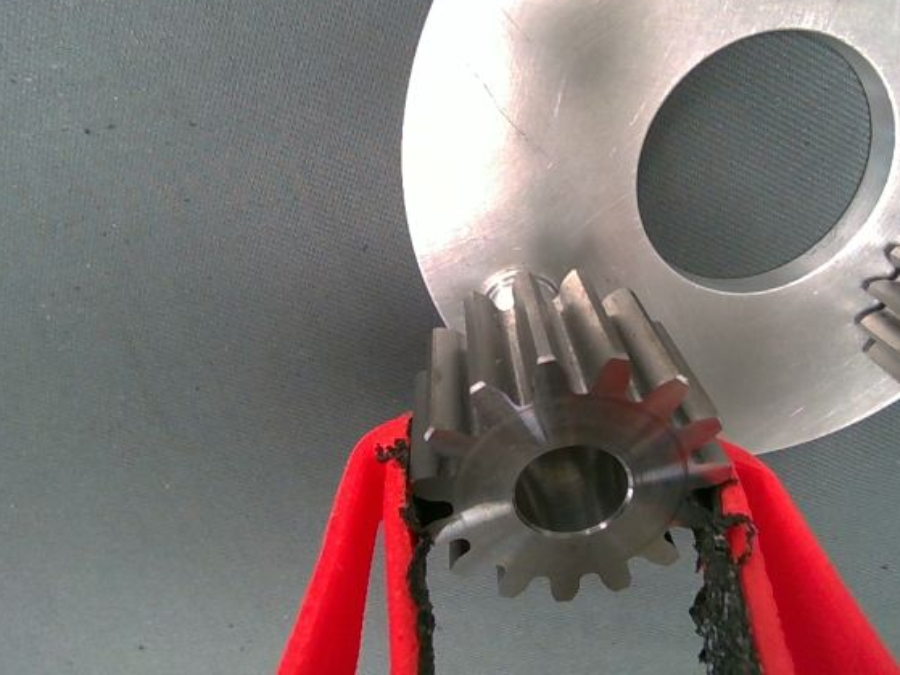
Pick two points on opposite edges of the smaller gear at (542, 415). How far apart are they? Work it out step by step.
Physical size ≈ 4.5 cm
Edges: (475, 295), (628, 571)
Size in the image = √((628 - 475)² + (571 - 295)²) = 316 px
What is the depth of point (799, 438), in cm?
15.2
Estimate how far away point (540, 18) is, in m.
0.108
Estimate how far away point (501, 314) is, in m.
0.094
